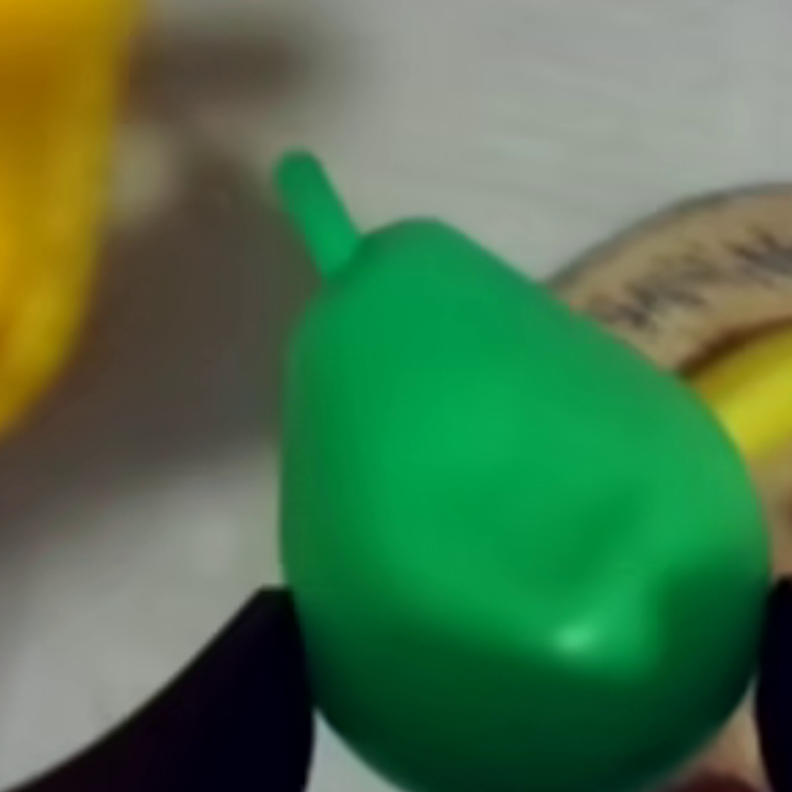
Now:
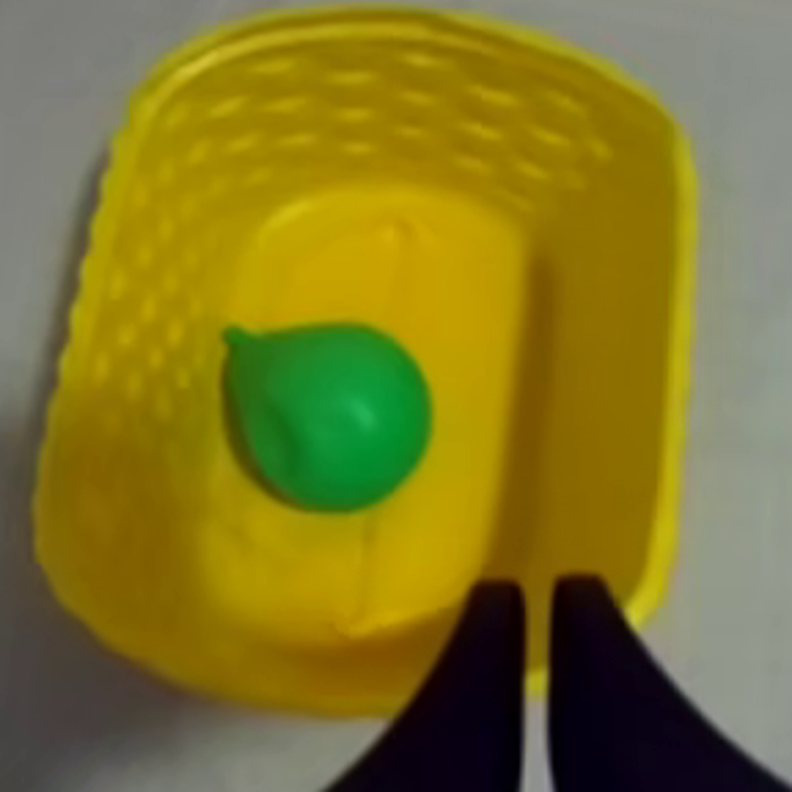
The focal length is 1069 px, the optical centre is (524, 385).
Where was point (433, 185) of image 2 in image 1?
out of view
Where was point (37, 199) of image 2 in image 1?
out of view
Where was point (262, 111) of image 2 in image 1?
out of view
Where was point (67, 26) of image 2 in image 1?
out of view
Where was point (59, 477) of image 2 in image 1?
out of view
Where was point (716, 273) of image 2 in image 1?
out of view
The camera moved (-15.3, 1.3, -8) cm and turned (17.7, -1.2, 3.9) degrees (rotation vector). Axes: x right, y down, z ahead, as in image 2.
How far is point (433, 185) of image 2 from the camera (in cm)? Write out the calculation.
Same point in image 1: out of view, so can't triangulate
Depth: about 44.7 cm
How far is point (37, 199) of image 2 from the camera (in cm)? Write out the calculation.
Same point in image 1: out of view, so can't triangulate
Depth: about 43.1 cm
